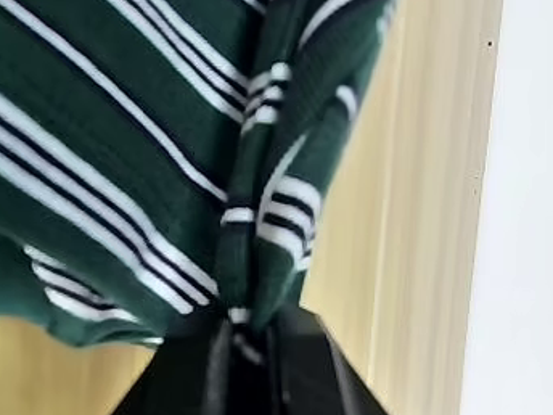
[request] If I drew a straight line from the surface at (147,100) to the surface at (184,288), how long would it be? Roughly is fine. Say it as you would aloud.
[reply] five centimetres
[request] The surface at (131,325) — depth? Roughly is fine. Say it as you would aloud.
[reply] eleven centimetres
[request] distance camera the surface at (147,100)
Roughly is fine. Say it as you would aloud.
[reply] twelve centimetres
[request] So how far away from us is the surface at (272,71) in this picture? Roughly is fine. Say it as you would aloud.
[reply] twelve centimetres
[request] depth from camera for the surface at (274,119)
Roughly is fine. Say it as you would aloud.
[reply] eleven centimetres
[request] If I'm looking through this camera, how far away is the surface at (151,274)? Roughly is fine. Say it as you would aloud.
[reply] ten centimetres
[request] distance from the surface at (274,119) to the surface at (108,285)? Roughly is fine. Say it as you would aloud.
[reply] five centimetres
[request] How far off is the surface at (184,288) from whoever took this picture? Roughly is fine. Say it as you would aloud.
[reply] eleven centimetres
